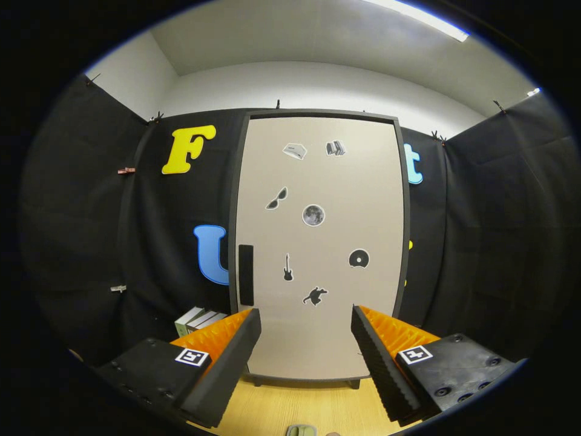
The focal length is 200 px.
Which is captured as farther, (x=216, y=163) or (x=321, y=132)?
(x=216, y=163)

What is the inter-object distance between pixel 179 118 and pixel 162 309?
1.366 meters

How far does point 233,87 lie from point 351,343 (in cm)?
167.5

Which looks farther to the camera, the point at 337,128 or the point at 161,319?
the point at 161,319

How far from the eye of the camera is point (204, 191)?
93.5cm

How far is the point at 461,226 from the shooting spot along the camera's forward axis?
0.803 meters

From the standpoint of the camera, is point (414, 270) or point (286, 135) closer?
point (286, 135)

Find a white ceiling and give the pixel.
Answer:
(277, 36)

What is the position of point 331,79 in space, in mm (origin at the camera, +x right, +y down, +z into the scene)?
(276, -1199, 1104)

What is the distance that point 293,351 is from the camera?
370 millimetres

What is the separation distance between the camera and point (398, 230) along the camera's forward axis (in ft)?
1.206

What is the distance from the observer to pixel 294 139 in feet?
1.373

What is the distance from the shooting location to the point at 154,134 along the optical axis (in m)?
0.981

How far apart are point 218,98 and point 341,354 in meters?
1.630

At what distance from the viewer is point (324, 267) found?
38.3 centimetres

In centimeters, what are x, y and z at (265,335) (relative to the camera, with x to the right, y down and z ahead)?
(-6.3, 31.0, 38.1)

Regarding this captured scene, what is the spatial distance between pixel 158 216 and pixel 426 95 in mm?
2249

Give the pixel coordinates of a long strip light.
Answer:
(416, 15)

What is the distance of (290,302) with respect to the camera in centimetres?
38.3
